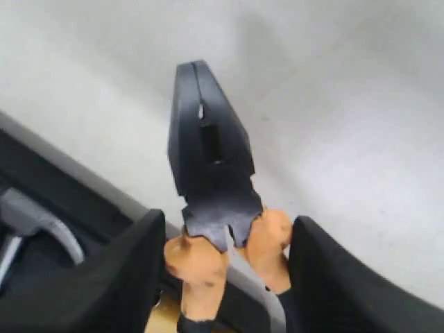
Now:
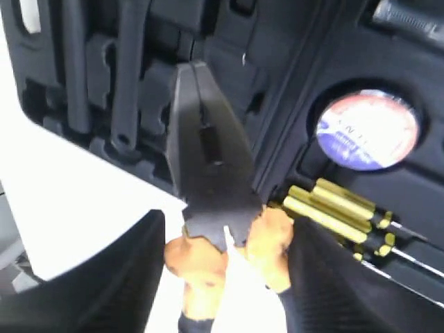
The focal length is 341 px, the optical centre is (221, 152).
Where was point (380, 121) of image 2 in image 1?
out of view
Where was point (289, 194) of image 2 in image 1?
out of view
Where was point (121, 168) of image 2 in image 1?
out of view
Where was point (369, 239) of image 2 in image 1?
out of view
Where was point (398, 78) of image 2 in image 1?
out of view
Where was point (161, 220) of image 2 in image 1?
on the gripper
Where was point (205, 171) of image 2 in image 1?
moved
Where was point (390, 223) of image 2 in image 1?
out of view
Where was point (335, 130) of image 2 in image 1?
out of view
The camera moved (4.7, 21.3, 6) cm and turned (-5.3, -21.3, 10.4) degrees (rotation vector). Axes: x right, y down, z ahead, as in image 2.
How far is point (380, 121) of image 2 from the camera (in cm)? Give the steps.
In image 1: out of view, so can't triangulate
Depth ≈ 18.0 cm
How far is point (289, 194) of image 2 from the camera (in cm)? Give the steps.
In image 1: out of view, so can't triangulate
Depth ≈ 24.3 cm
